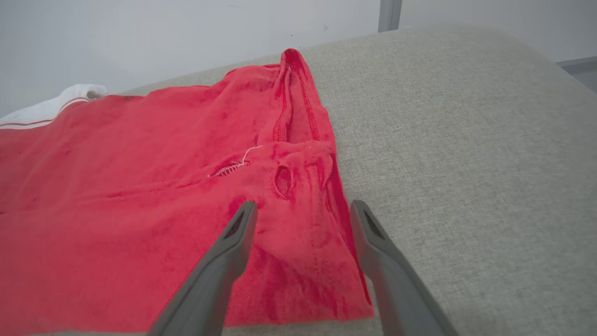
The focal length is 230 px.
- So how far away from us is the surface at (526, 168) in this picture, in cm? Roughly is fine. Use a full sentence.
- The surface at (526, 168) is at a depth of 14 cm.
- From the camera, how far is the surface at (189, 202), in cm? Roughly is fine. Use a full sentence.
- From where the picture was taken, the surface at (189, 202) is about 15 cm away.
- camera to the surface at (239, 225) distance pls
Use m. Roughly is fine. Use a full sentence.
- The distance from the camera to the surface at (239, 225) is 0.09 m.
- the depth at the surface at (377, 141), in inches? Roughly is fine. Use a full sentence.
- The camera sees the surface at (377, 141) at a depth of 7 in.
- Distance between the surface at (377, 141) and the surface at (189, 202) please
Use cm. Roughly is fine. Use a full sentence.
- Measured point to point, the surface at (377, 141) and the surface at (189, 202) are 14 cm apart.
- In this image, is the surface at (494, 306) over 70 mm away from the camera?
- yes
